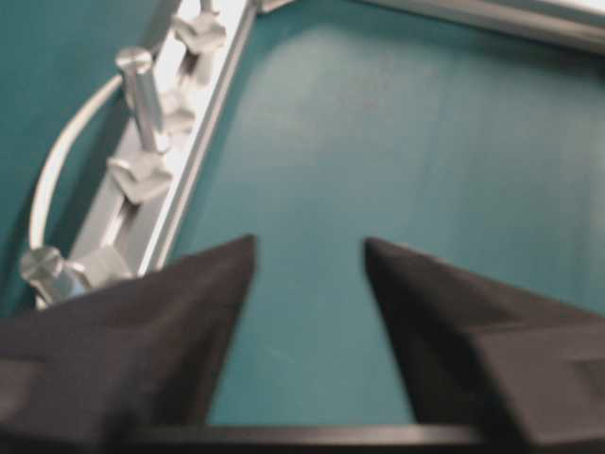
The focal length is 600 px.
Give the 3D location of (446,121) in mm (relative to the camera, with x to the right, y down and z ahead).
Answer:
(81, -53, 314)

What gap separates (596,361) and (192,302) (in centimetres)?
6.4

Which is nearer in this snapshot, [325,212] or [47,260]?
[47,260]

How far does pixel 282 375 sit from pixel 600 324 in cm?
17.0

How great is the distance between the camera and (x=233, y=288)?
145mm

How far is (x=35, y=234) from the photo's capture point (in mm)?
261

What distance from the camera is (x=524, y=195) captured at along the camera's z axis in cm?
29.6

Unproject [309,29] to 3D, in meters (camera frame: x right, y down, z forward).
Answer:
(0.010, -0.109, 0.337)

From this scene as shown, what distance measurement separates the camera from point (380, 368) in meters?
0.252

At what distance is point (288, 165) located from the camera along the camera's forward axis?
0.296 meters

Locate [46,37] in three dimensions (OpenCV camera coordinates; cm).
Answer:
(-13.3, -10.1, 32.6)

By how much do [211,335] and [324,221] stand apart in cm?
15.8

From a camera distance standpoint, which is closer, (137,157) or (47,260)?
(47,260)

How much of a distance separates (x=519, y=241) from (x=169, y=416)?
0.750ft

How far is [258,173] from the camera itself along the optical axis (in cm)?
29.2

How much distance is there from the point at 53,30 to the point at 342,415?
0.828 feet

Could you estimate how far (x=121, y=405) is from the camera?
0.273 ft

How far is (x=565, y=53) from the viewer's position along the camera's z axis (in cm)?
34.2

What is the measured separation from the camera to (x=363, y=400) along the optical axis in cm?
24.6

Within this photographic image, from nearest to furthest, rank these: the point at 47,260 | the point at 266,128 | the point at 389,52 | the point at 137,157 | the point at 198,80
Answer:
the point at 47,260
the point at 137,157
the point at 198,80
the point at 266,128
the point at 389,52

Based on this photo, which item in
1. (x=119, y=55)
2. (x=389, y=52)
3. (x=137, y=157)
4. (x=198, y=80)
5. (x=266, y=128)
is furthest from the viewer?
(x=389, y=52)

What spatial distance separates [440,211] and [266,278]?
9.1 centimetres

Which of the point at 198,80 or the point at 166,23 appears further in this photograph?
the point at 166,23
